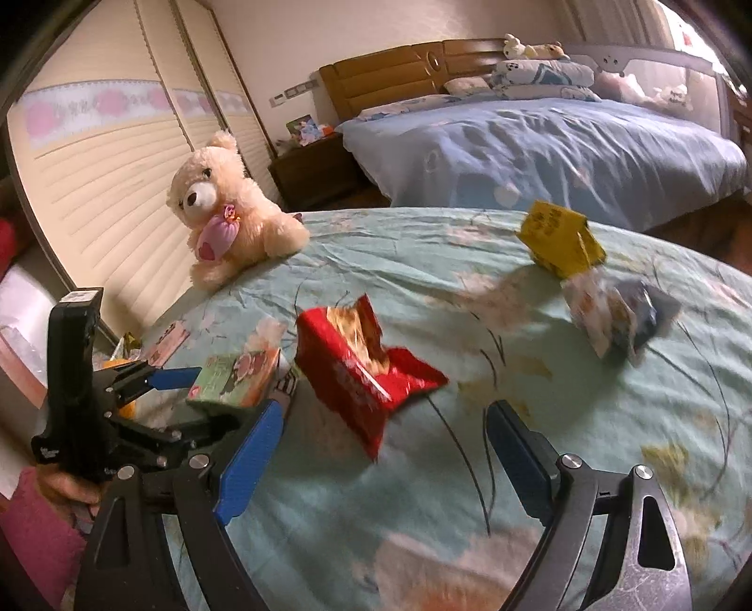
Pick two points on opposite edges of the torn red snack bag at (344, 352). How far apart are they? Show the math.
Physical size ≈ 6.0 cm
Opposite edges: (304, 311), (398, 407)
Size in pixels = √((398 − 304)² + (407 − 311)²) = 134 px
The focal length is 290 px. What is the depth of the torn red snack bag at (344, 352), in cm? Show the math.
Depth = focal length × physical size / size in pixels = 290 × 6.0 / 134 = 13.0 cm
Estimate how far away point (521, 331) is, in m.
0.169
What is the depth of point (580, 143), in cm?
32.3
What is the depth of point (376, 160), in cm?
70.4
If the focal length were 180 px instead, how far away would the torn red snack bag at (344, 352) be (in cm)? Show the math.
Depth = focal length × physical size / size in pixels = 180 × 6.0 / 134 = 8.1 cm
